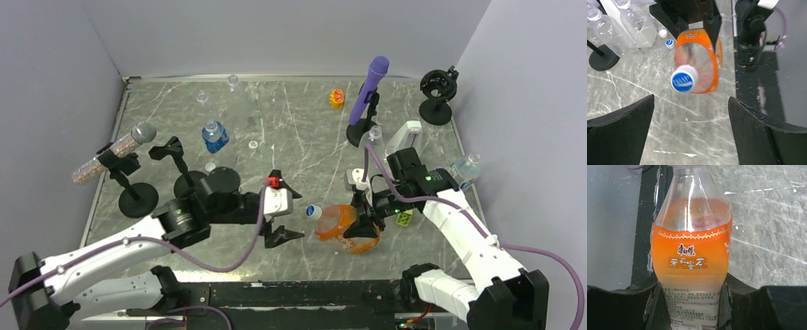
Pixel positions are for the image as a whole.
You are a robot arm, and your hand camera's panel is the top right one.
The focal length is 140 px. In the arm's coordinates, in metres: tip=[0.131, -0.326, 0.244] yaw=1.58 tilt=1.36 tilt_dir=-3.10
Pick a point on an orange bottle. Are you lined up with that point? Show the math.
Orange bottle: at (700, 65)
Where the gripper would land if lowered vertically: (705, 129)
Gap right in the picture ~ 0.009 m, after correcting for the viewing angle (in raw pixels, the point is left of the landing spot)
Gap up in the picture ~ 0.058 m
Picture right, in the arm's axes = (cos(yaw), sin(yaw)) = (cos(1.58), sin(1.58)) = (-0.009, 1.000)
Picture up, in the arm's axes = (-sin(yaw), cos(yaw)) = (-1.000, -0.009)
Move = gap right * picture right + gap up * picture up = 0.009 * (-0.009, 1.000) + 0.058 * (-1.000, -0.009) = (-0.058, 0.008) m
Goal = tip + move = (0.131, -0.326) + (-0.058, 0.008) = (0.073, -0.318) m
Distance to move = sqrt((-0.058)**2 + 0.008**2) = 0.059 m
Lined up (within 0.02 m)? 0.059 >= 0.02, so no
